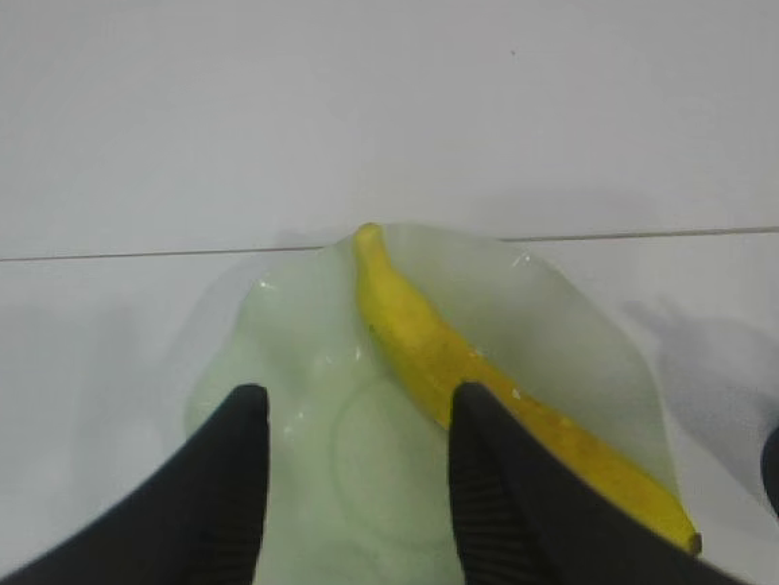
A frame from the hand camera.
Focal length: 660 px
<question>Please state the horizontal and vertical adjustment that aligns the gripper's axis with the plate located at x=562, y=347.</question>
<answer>right by 0.107 metres, then down by 0.094 metres</answer>
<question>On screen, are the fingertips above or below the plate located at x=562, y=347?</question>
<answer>below</answer>
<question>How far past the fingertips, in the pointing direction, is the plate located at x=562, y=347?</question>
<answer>0.203 metres</answer>
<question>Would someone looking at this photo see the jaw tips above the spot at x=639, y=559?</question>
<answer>yes</answer>
